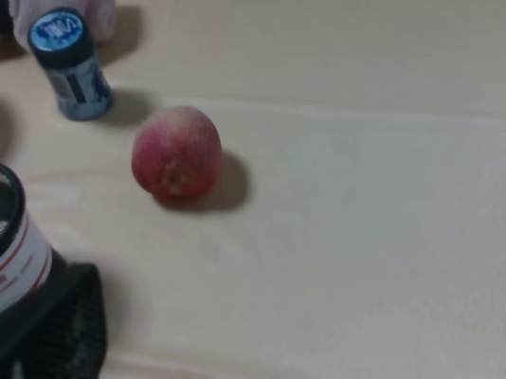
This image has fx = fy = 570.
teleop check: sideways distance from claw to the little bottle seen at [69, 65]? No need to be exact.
left: 0.19 meters
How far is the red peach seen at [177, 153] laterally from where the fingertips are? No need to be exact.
left: 0.09 meters
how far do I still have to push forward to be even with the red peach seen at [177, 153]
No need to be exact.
0.28 meters
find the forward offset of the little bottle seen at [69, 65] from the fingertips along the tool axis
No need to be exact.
0.36 meters
